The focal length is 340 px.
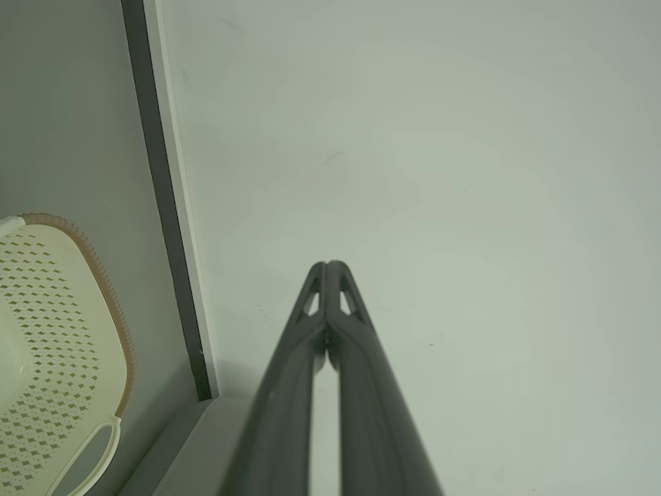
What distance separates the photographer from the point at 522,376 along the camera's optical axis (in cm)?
48.6

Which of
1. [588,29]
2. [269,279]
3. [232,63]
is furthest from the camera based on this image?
[269,279]

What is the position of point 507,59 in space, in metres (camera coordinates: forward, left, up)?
(0.354, -0.190, 0.202)

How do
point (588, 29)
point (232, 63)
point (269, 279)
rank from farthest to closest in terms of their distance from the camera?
point (269, 279) > point (232, 63) > point (588, 29)

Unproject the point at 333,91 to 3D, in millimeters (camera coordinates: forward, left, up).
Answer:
(412, -4, 193)

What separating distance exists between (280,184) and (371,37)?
21.5 centimetres

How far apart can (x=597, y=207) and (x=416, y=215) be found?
0.203m

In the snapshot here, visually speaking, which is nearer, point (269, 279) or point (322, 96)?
point (322, 96)

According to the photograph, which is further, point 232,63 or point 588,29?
point 232,63

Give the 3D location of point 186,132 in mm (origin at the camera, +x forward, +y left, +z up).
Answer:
(482, 211, 169)

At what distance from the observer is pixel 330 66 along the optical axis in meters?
0.401

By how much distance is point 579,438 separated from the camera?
20.59 inches

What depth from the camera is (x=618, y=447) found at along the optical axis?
1.735 feet

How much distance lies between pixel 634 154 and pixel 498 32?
0.199 metres

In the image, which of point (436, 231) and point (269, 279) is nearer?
point (436, 231)

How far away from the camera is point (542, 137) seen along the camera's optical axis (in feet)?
1.220

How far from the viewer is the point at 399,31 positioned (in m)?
0.370

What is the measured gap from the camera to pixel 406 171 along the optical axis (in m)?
0.424

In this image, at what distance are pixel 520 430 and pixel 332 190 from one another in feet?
1.550

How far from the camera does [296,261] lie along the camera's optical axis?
512 millimetres

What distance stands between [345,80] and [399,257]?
238 millimetres

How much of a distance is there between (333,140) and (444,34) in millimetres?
169

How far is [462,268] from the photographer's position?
449 mm
